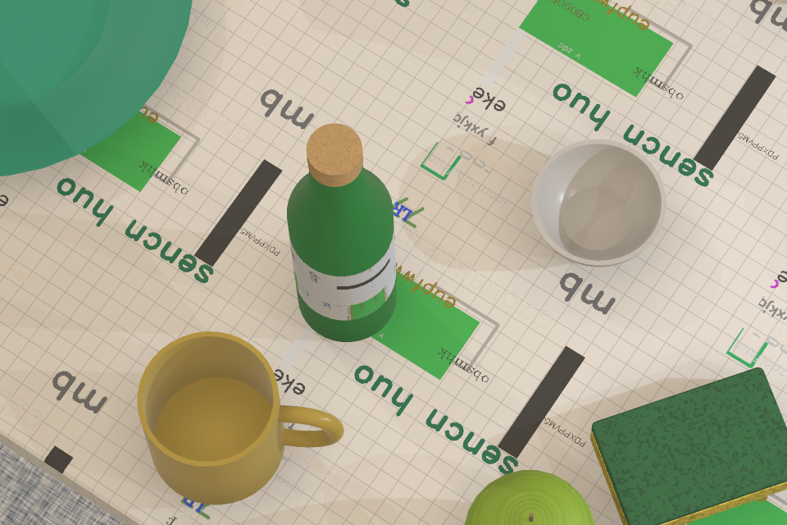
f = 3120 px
The distance between the lens and the bottle seen at (342,239) is 1.73m.
The distance separating the surface at (768,321) and the bottle seen at (342,239) is roughly 0.30m.
The photo places the surface at (194,449) at a depth of 1.85m.
